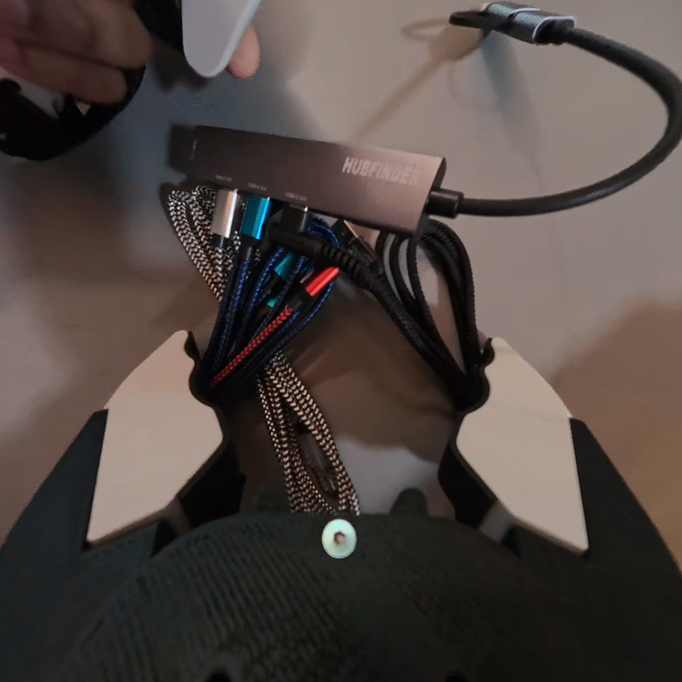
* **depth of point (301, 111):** 15 cm
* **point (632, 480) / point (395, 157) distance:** 17 cm
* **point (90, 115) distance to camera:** 12 cm
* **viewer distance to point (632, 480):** 13 cm
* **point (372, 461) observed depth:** 14 cm
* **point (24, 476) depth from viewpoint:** 14 cm
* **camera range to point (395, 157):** 8 cm
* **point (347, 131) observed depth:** 15 cm
